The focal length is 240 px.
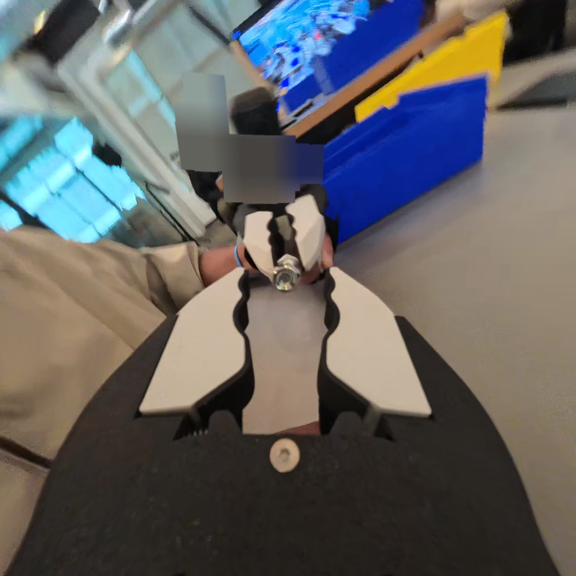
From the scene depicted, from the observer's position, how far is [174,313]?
468mm

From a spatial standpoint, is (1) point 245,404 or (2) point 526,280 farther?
(2) point 526,280

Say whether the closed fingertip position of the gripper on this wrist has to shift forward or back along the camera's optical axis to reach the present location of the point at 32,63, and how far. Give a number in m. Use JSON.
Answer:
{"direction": "forward", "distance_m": 2.853}

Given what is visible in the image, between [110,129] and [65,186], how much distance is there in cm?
121.5

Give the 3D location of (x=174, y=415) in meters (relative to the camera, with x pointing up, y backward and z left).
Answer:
(-0.032, -0.060, 0.028)

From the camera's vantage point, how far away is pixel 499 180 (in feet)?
0.975

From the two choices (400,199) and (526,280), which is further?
(400,199)

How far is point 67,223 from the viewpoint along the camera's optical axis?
13.440 feet

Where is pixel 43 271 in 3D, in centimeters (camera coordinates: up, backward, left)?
(2.1, -31.2, 31.5)

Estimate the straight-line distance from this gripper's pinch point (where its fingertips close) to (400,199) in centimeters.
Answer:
30.3

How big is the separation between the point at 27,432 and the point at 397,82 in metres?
0.877

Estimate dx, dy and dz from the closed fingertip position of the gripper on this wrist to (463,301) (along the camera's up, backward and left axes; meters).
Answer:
(-0.021, -0.068, -0.154)

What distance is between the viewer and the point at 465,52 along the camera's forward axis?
49.0cm

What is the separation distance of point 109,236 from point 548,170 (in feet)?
17.473

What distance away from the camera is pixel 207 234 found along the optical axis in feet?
15.682

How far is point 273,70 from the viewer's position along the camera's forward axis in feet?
10.106

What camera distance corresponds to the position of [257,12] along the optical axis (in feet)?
9.156

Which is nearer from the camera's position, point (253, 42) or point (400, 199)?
point (400, 199)

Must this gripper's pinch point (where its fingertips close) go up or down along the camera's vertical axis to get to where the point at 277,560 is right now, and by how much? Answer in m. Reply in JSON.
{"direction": "down", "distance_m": 0.052}

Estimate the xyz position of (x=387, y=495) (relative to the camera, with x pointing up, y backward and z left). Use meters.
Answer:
(-0.038, -0.044, -0.018)

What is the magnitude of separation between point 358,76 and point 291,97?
2.477 ft

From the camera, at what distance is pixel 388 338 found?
0.082 metres

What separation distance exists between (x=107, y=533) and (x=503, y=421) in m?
0.195

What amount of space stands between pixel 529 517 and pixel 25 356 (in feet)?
1.193

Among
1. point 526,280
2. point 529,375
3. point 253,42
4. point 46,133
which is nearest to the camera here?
point 529,375

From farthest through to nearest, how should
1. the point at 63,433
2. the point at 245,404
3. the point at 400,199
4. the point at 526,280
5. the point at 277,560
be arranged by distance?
the point at 400,199 > the point at 63,433 > the point at 526,280 > the point at 245,404 > the point at 277,560

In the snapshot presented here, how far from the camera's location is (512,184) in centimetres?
28.0
